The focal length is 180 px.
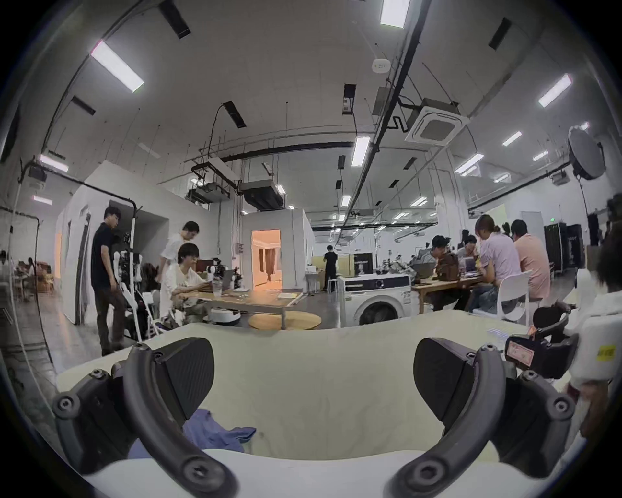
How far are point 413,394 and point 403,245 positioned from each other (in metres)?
8.476

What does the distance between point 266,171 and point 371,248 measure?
572.8 centimetres

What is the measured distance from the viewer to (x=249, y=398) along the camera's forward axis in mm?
411

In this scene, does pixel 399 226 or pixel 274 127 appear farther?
pixel 399 226

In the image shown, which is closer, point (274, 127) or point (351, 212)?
point (274, 127)

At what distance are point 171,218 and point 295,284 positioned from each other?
14.666 feet

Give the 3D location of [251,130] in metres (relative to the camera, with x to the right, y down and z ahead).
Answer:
(-1.858, -3.740, 4.815)

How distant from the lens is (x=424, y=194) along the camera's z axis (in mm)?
6874

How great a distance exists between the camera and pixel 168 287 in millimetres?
1279

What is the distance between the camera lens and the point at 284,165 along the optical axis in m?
7.063

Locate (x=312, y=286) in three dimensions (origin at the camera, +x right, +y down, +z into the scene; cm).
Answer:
(4.1, 130.8, 642.7)

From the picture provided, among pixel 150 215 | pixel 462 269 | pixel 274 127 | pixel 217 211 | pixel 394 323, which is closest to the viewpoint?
pixel 394 323

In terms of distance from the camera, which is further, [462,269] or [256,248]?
[256,248]

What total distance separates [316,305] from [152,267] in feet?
14.280

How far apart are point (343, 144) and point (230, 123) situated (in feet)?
11.579

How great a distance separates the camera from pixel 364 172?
5.098 metres

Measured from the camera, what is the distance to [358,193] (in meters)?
6.783

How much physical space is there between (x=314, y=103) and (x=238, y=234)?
4939mm

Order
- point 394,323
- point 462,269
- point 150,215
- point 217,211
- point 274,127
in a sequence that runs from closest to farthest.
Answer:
point 394,323, point 462,269, point 150,215, point 274,127, point 217,211

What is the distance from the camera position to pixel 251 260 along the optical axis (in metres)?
6.408

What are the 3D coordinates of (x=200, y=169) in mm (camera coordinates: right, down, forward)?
(-3187, -2315, 4391)

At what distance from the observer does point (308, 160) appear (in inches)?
271.15

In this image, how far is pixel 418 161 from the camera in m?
6.532
